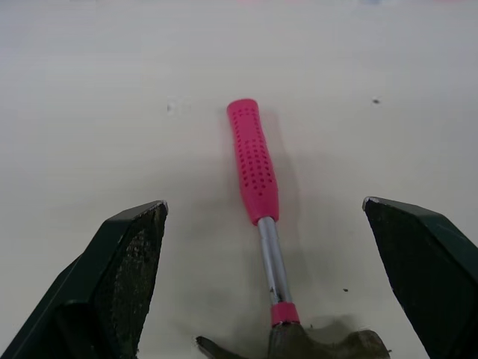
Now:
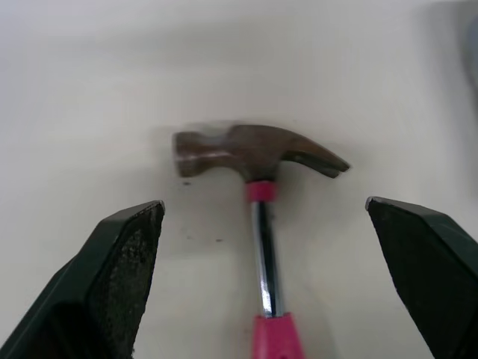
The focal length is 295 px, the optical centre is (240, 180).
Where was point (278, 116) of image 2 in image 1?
hidden
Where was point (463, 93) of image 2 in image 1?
out of view
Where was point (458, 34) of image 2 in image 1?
out of view
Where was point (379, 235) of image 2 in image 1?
on the gripper
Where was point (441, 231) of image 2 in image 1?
on the gripper
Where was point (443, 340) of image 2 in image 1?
on the gripper
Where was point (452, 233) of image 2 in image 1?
on the gripper
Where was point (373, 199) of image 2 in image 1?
on the gripper
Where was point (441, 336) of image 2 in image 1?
on the gripper
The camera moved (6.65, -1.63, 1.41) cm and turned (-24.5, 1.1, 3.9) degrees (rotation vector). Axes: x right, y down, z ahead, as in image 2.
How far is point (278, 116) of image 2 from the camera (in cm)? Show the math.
In image 1: hidden, so can't triangulate
Depth by eye ≈ 13.7 cm
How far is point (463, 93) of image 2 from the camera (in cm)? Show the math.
In image 1: out of view, so can't triangulate
Depth by eye ≈ 13.6 cm
